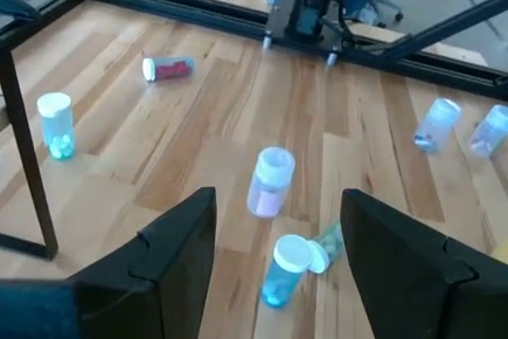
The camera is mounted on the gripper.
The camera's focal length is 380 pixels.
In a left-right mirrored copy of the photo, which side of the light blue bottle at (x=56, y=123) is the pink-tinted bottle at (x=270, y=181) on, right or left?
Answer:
left
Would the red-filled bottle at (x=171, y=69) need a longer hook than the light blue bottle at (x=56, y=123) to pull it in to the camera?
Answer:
yes
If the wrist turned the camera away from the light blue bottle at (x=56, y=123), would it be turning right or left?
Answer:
right
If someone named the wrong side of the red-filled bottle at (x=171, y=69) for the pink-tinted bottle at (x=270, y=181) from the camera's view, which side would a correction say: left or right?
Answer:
right
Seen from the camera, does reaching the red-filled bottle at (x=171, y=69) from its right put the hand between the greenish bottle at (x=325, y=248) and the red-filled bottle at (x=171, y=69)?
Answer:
yes
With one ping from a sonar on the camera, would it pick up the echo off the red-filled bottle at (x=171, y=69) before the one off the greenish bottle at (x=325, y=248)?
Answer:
no
